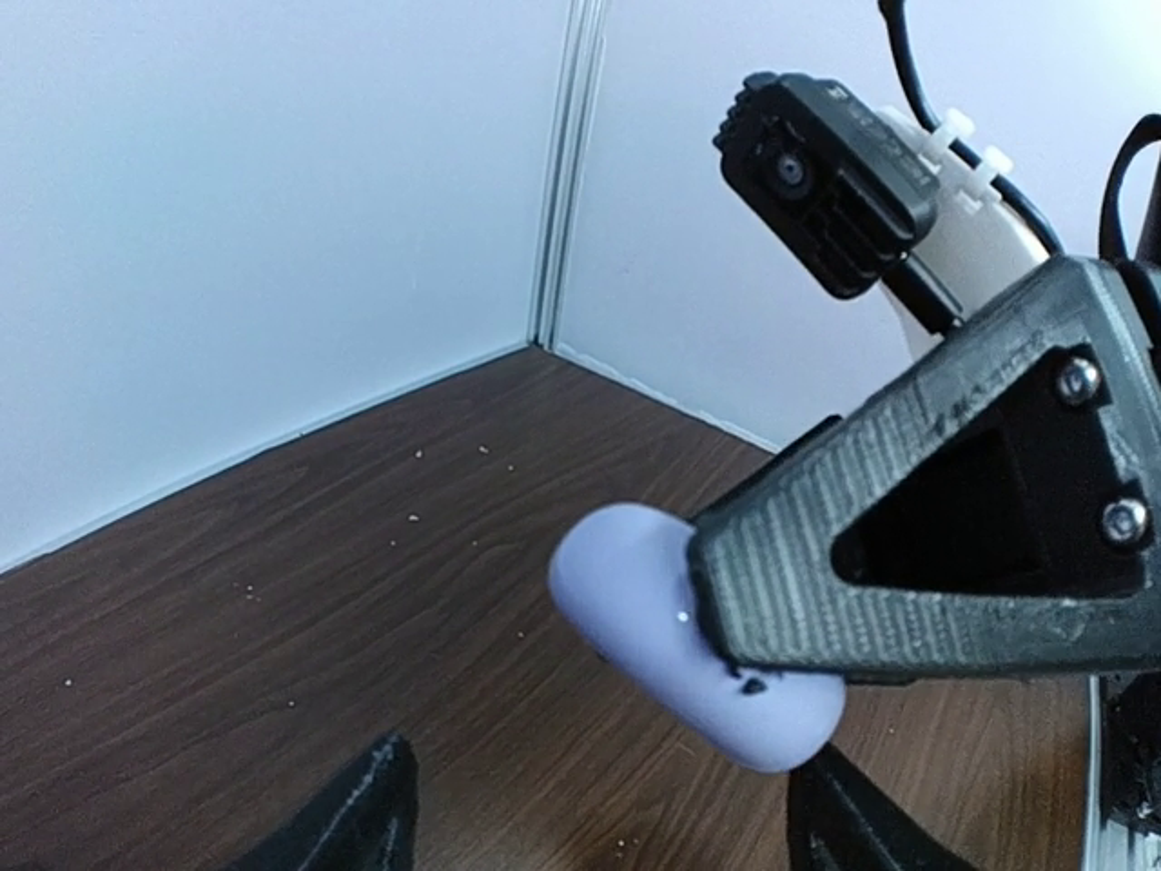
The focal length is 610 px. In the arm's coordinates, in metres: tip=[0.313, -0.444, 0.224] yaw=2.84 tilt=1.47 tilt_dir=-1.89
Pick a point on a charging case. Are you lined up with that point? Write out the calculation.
Charging case: at (699, 645)
Spot straight below the gripper: (602, 771)
Error right in the image ≈ 0.003 m
Error up in the image ≈ -0.011 m, after correcting for the viewing angle (in raw pixels, the point is above the landing spot)
Image right, in the arm's axes = (cos(yaw), sin(yaw)) = (cos(2.84), sin(2.84)) = (-0.955, 0.297)
Image up, in the arm's axes = (-sin(yaw), cos(yaw)) = (-0.297, -0.955)
Move = error right * image right + error up * image up = 0.003 * (-0.955, 0.297) + (-0.011) * (-0.297, -0.955) = (0.000, 0.011) m
New position = tip + move = (0.313, -0.444) + (0.000, 0.011) = (0.313, -0.433) m
Length of the move = sqrt(0.000^2 + 0.011^2) = 0.011 m
Lined up (within 0.02 m)? 0.011 < 0.02, so yes
